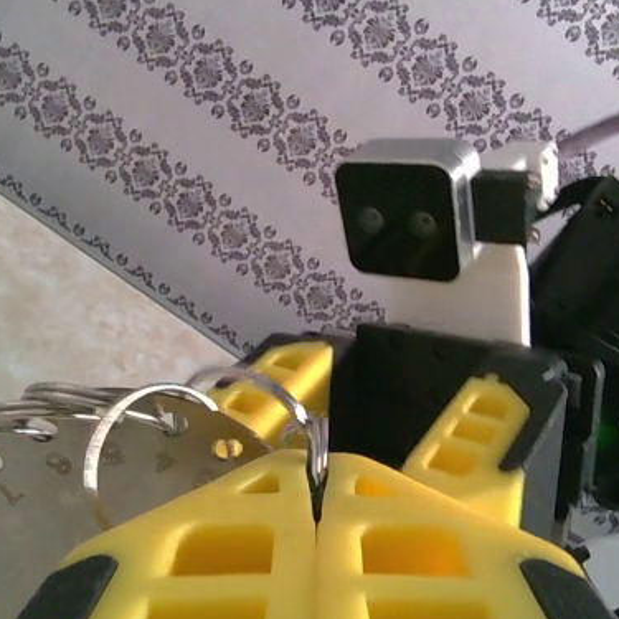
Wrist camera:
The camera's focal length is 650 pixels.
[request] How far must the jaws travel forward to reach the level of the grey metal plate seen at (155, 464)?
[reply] 0.011 meters
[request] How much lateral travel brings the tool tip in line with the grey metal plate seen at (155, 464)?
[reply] 0.027 meters to the left
